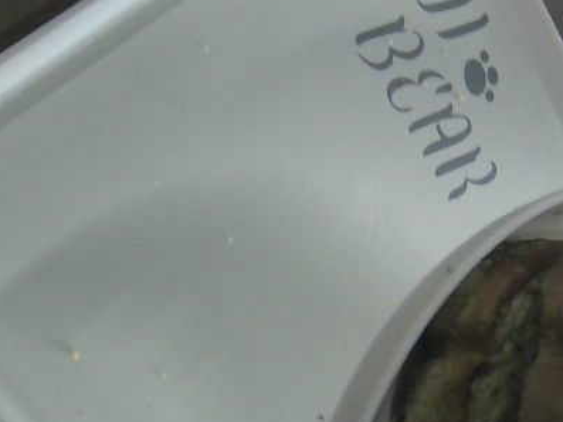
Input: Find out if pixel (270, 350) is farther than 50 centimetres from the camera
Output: No.
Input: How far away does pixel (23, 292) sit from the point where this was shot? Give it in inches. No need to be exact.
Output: About 8 inches from the camera.
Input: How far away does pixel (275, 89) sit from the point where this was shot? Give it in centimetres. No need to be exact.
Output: About 24 centimetres from the camera.
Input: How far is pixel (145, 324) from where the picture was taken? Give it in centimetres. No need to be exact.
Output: Pixel (145, 324) sits about 21 centimetres away.
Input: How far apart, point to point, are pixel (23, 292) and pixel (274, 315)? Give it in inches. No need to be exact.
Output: The distance is about 3 inches.
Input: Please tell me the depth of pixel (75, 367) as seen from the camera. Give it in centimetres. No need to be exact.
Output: Its depth is about 20 centimetres.
